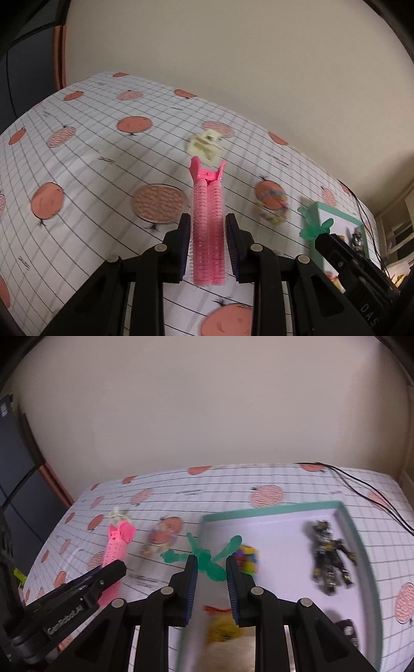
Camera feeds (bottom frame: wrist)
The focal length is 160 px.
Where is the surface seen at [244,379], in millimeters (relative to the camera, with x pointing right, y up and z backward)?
(84, 295, -295)

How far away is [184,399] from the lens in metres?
0.373

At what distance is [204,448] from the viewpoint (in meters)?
0.450

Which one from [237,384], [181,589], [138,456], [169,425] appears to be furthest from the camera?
[138,456]

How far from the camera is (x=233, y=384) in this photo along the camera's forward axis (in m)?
0.311

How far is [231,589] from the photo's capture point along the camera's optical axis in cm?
8.7

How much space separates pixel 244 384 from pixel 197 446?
0.224 meters

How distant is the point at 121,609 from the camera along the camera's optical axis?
5.8cm

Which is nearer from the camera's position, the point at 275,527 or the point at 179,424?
the point at 275,527

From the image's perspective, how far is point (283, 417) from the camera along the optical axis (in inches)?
12.72

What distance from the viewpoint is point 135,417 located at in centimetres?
45.4

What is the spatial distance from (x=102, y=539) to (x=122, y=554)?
0.247 metres

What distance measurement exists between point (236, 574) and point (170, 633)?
0.152 metres

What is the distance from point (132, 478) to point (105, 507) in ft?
0.486

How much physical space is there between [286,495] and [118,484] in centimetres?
56.8

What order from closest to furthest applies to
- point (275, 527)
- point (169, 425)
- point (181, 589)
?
point (181, 589) → point (275, 527) → point (169, 425)

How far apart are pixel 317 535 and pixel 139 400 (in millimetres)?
563

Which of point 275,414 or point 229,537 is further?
point 275,414

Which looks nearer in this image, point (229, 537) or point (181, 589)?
point (181, 589)

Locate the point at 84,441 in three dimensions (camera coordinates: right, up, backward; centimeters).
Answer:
(-63.0, 33.6, -62.4)

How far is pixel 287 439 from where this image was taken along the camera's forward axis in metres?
0.354

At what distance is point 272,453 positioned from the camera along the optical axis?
15.42 inches

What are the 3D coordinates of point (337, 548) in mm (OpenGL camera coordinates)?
(157, -50, -146)
